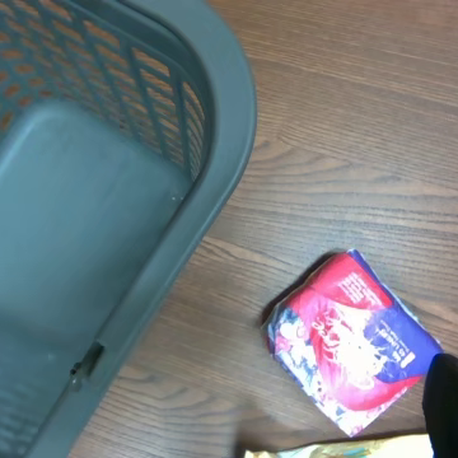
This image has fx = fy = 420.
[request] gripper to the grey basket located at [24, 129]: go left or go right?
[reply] left
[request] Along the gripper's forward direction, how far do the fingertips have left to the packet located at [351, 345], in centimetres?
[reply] 22.2 centimeters
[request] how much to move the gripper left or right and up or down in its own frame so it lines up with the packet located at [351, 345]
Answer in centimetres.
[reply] 13.7 centimeters right, 18.8 centimeters down
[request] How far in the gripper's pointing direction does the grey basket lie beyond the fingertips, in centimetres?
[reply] 39.0 centimeters
